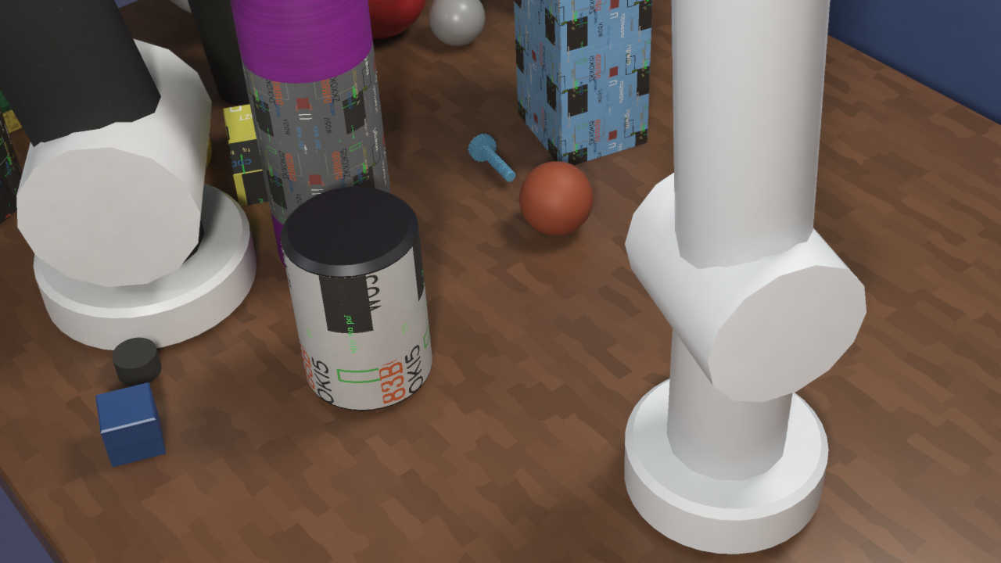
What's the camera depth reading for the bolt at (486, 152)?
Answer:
Approximately 0.965 metres
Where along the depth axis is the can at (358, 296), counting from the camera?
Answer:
Approximately 0.745 metres
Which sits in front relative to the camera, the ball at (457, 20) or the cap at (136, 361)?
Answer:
The cap
